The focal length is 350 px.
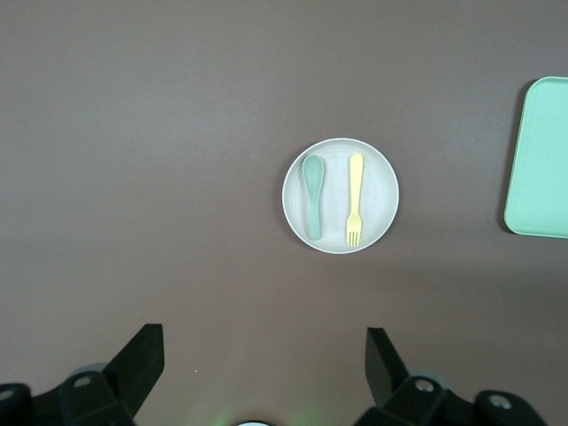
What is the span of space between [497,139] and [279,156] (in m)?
0.381

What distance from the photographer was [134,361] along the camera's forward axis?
4.81 inches

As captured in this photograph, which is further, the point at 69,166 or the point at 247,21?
the point at 69,166

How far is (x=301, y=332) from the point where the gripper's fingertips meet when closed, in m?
0.517

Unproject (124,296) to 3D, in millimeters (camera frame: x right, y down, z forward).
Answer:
(-313, 155, 660)

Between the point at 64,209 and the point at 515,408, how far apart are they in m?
0.731

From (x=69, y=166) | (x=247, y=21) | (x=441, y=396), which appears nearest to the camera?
(x=441, y=396)

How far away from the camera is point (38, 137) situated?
62.3cm

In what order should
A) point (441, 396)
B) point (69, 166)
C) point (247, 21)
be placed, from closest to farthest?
point (441, 396) < point (247, 21) < point (69, 166)

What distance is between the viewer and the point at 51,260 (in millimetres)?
655

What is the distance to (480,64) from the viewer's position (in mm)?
576

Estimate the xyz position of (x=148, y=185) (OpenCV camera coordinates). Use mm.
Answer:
(-253, -58, 628)

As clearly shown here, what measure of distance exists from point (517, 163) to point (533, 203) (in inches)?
3.03

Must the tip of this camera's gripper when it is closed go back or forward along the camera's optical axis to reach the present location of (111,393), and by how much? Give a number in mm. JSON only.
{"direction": "back", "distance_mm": 65}

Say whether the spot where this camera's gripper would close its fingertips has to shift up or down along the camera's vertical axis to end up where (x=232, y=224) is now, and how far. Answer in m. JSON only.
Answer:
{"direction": "up", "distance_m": 0.047}

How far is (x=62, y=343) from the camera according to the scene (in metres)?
0.679

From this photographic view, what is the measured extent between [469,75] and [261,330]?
0.588 metres

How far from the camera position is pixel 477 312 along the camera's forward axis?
63.5 centimetres

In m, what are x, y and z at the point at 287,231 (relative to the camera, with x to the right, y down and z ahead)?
(0.001, 0.026, 0.630)

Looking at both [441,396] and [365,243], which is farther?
[365,243]

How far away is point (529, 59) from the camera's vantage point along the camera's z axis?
1.876 feet

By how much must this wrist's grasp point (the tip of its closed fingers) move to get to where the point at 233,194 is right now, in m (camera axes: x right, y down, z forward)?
(-0.086, -0.102, 0.460)

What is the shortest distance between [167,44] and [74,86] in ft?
0.603

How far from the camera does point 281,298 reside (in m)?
0.648

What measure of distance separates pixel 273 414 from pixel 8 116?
0.752m

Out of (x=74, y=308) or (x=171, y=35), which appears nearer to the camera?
(x=171, y=35)

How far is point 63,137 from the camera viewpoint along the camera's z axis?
0.622 m
